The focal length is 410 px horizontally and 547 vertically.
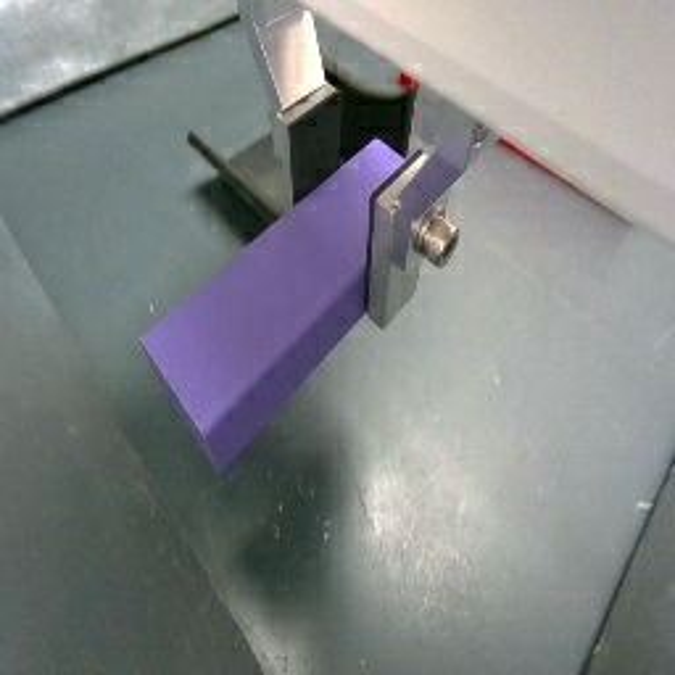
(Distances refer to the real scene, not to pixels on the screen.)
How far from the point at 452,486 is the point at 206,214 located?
0.223 meters

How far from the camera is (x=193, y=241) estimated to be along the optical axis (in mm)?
295

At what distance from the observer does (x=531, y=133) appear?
63mm

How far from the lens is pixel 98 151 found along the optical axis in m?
0.343

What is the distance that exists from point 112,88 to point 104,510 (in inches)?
13.42

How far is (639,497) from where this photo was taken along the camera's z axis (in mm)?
214

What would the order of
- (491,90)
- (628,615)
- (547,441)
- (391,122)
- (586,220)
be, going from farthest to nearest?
(586,220)
(391,122)
(547,441)
(628,615)
(491,90)

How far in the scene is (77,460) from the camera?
183 millimetres

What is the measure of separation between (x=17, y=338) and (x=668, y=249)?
433 mm

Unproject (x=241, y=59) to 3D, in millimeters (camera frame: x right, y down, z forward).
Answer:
(-92, -217, 425)

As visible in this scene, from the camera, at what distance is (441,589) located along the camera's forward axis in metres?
0.190

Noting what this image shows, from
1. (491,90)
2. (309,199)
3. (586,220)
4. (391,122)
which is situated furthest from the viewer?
(586,220)

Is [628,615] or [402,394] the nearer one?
[628,615]

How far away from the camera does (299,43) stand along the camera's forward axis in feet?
0.452

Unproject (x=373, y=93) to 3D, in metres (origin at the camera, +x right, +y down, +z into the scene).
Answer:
(0.030, -0.127, 0.285)

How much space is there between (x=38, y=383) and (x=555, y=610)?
10.22 inches

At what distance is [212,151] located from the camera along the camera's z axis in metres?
0.284

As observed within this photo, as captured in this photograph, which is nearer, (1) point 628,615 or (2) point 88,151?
(1) point 628,615

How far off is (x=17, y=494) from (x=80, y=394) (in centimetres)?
6.2

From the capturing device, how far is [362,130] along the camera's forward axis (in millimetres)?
305

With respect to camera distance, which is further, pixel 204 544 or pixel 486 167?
pixel 486 167

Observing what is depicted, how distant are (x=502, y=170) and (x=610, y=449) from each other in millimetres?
196

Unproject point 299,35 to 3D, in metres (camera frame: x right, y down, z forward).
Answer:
(-0.010, -0.076, 0.137)
